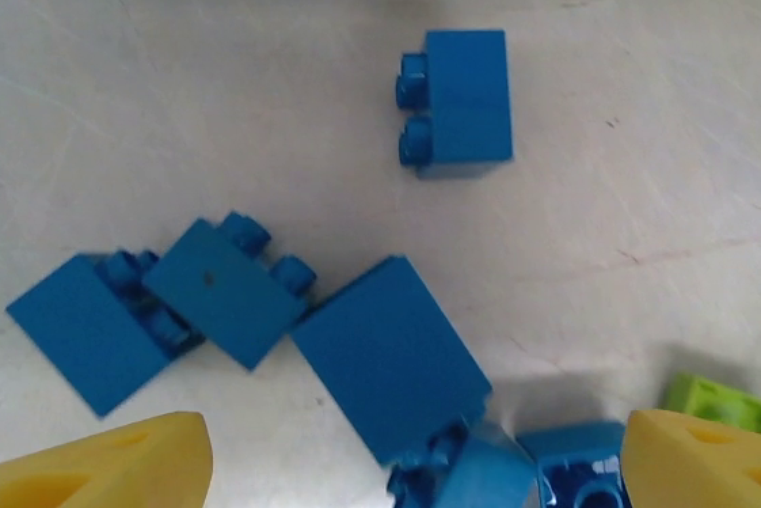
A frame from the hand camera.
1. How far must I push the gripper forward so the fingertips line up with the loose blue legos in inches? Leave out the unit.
1
